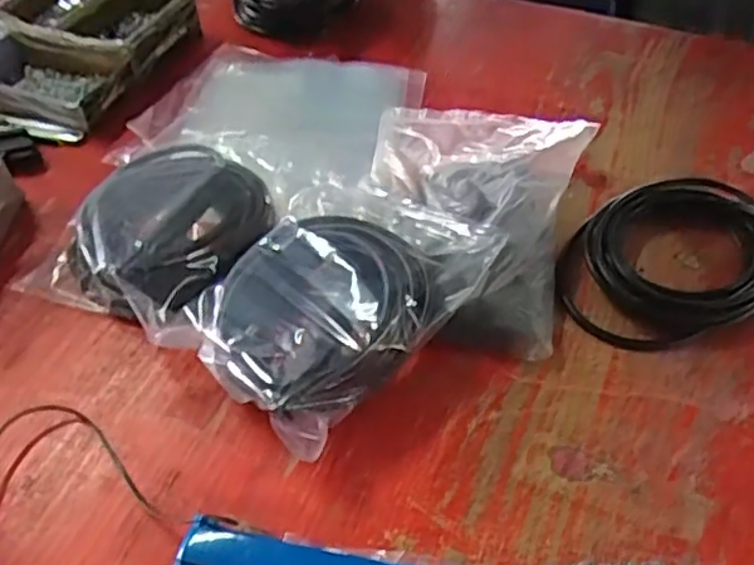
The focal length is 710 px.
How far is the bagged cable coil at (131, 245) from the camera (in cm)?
83.0
